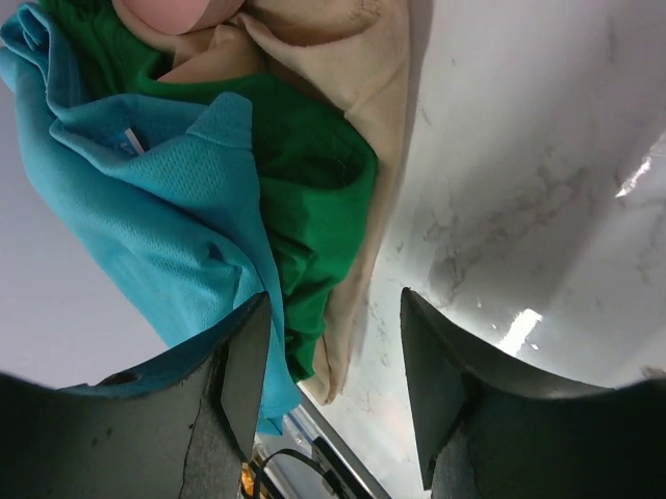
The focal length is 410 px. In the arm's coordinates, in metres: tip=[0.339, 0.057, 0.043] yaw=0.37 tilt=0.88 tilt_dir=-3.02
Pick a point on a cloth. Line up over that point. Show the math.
Cloth: at (177, 234)
Spot straight below the gripper: (395, 264)
Error right in the image ≈ -0.027 m
Error up in the image ≈ 0.036 m
Image right, in the arm's axes = (cos(yaw), sin(yaw)) = (cos(0.37), sin(0.37)) = (0.932, 0.362)
Image up, in the arm's axes = (-sin(yaw), cos(yaw)) = (-0.362, 0.932)
Move = error right × image right + error up × image up = -0.027 × (0.932, 0.362) + 0.036 × (-0.362, 0.932) = (-0.038, 0.024) m
New position = tip + move = (0.339, 0.057) + (-0.038, 0.024) = (0.301, 0.081) m
Distance to move = √((-0.038)² + 0.024²) = 0.045 m
Lined up to begin with (within 0.02 m)? 0.045 ≥ 0.02, so no
